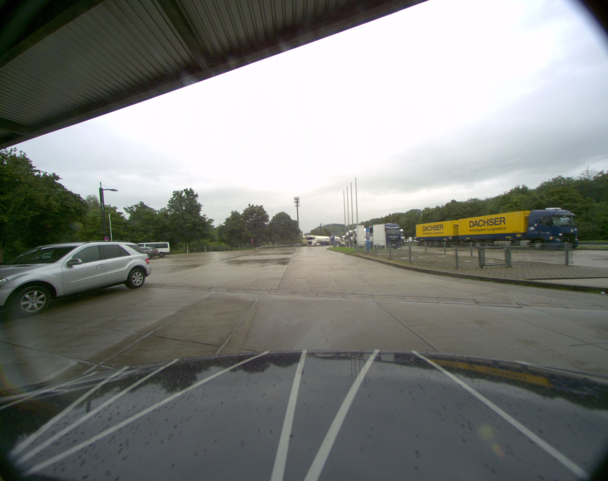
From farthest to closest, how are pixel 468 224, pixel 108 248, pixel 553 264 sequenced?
1. pixel 468 224
2. pixel 553 264
3. pixel 108 248

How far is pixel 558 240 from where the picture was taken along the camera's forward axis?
63.3ft

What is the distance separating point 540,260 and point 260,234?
54798 mm

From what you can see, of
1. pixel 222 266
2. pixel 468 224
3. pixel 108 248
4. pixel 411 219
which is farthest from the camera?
pixel 411 219

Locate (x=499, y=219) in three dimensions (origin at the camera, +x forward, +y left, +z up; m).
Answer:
(24.01, -21.84, 2.69)

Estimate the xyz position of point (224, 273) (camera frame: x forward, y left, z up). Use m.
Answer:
(11.48, 4.35, -1.66)

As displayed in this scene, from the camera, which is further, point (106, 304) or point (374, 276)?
point (374, 276)

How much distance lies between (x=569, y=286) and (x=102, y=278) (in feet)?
44.9

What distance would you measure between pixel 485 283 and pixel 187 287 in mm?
10680

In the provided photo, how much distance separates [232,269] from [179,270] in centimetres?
373

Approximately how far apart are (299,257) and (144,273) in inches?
574

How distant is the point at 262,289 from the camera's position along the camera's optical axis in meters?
7.45

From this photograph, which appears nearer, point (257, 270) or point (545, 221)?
point (257, 270)

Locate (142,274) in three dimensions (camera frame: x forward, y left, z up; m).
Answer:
(8.22, 6.26, -1.23)

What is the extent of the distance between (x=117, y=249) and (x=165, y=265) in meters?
11.0

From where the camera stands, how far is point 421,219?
61.1 m

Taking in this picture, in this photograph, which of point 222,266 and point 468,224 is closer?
point 222,266

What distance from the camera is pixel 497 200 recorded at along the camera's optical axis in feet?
137

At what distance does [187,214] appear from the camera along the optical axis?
137 feet

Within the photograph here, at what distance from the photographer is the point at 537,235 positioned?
20.6 m

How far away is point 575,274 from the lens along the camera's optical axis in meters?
7.50

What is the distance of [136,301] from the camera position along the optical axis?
6497mm

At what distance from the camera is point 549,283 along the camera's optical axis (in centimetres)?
630
